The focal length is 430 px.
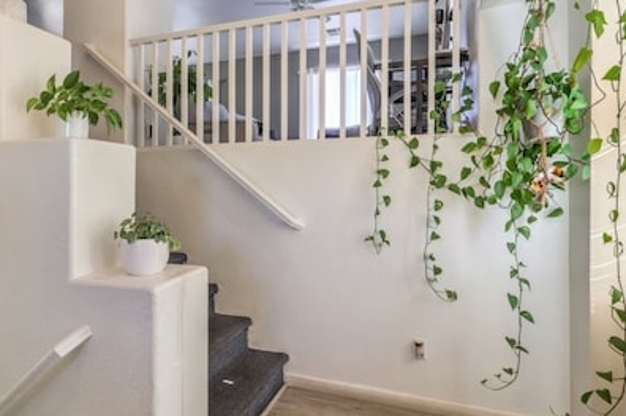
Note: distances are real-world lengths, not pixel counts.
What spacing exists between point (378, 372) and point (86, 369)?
162 centimetres

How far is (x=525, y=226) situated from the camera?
7.34 ft

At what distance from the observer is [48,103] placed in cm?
148

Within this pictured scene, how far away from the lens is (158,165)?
9.28 feet

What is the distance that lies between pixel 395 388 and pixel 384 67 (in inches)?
70.4

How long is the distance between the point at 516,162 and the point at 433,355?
1.08 metres

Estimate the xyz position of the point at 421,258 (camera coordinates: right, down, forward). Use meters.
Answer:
(0.56, 0.26, 2.41)

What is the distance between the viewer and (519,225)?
2276mm

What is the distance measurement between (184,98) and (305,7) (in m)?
3.30

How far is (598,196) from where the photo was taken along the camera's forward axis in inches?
64.6

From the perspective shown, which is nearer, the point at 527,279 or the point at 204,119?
the point at 527,279

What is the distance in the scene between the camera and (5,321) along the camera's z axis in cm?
148

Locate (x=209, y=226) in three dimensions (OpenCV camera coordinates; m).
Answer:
(-0.69, 0.12, 2.72)

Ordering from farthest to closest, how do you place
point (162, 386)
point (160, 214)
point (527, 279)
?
point (160, 214)
point (527, 279)
point (162, 386)

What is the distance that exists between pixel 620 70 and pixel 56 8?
6.27 meters

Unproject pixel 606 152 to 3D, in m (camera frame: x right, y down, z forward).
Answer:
(1.00, -0.20, 1.64)

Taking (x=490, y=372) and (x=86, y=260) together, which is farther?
(x=490, y=372)

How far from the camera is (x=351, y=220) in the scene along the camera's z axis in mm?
2497

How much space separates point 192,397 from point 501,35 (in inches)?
86.0

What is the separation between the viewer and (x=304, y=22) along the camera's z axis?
8.45 feet

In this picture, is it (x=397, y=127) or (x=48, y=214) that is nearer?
(x=48, y=214)

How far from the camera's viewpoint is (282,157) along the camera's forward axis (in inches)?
102

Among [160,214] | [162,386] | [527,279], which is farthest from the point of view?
[160,214]
